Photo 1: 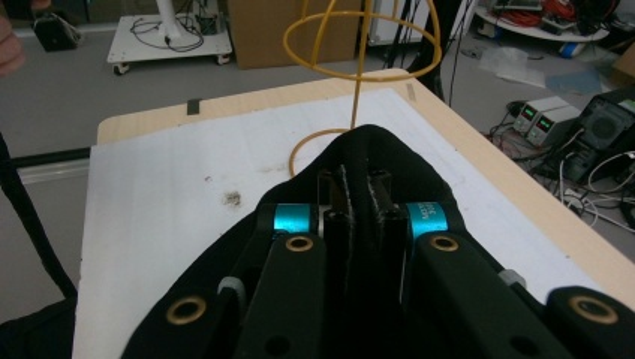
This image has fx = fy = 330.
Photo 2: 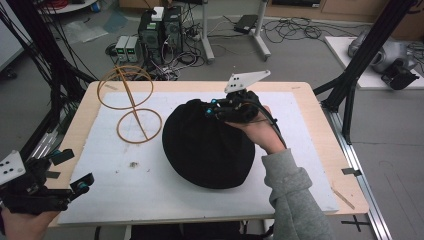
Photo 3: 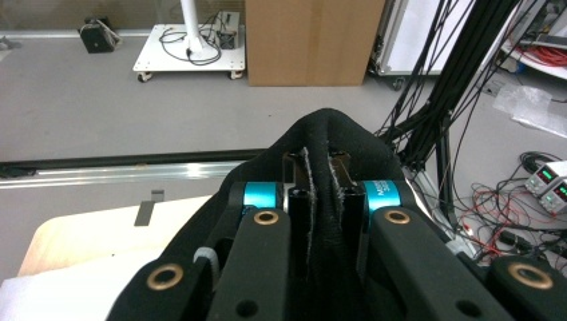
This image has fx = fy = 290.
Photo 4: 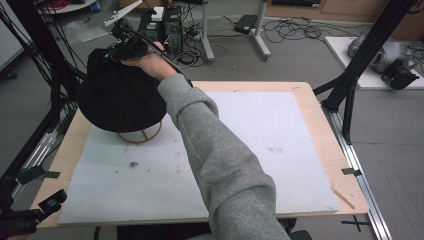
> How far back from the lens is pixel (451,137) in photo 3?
1608 millimetres
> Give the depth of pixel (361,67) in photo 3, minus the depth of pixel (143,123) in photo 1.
1240 millimetres
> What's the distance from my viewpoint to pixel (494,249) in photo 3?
1145 millimetres
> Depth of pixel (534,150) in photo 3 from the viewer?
1587 millimetres
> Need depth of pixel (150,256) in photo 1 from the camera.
346 millimetres
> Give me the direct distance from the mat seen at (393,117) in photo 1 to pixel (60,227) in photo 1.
1173 millimetres
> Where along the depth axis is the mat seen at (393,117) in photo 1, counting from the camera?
553 millimetres
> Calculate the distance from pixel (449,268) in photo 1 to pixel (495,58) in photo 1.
2655 millimetres
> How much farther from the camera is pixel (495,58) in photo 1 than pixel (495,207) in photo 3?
962 millimetres
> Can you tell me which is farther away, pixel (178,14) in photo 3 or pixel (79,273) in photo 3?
pixel (178,14) in photo 3
